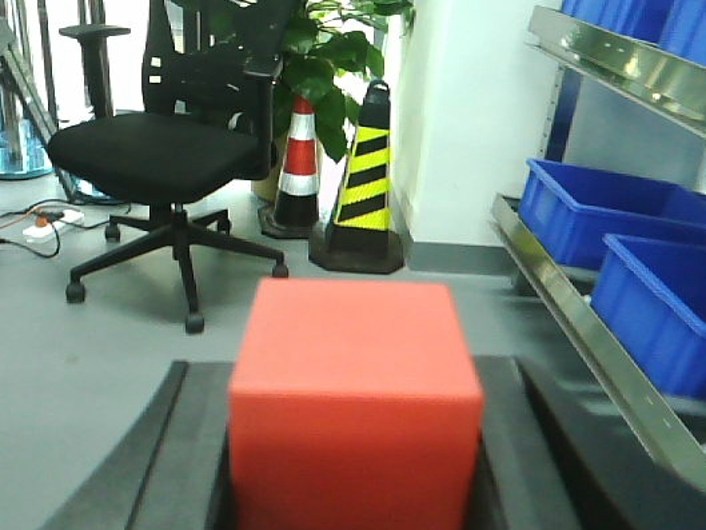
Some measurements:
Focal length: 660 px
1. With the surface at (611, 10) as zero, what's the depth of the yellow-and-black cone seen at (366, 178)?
0.74 m.
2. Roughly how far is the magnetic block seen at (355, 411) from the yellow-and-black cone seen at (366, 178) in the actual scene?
2.08 m.
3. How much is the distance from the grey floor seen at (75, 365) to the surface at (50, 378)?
0.07 m.
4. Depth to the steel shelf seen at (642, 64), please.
1.24 m.
